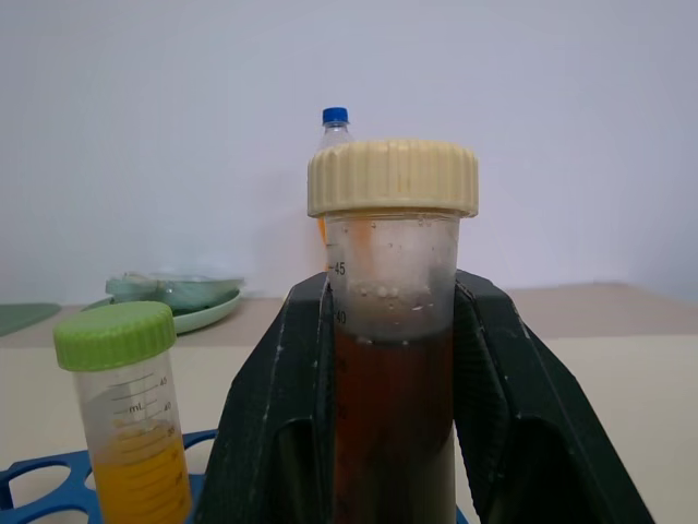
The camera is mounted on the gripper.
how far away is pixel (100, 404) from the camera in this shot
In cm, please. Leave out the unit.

13.2

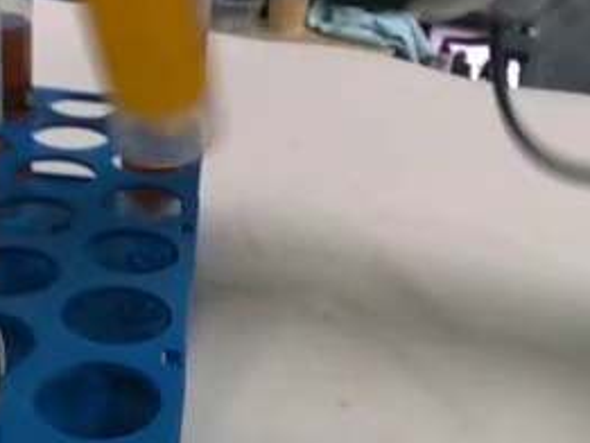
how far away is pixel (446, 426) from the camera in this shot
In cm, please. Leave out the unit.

27.6

